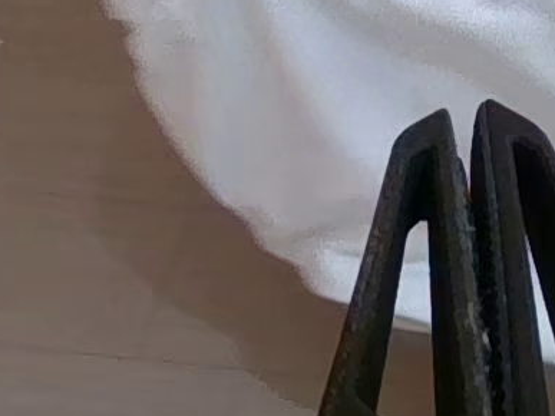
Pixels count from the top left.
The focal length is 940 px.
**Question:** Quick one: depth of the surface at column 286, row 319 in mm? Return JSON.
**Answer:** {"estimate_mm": 917}

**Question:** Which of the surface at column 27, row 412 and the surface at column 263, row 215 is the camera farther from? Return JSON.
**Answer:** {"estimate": "surface at column 27, row 412"}

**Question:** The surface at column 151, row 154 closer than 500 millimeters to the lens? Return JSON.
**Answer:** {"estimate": false}

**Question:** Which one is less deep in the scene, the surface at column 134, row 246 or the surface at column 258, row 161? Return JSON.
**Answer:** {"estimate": "surface at column 258, row 161"}

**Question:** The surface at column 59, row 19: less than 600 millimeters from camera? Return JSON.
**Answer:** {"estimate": false}

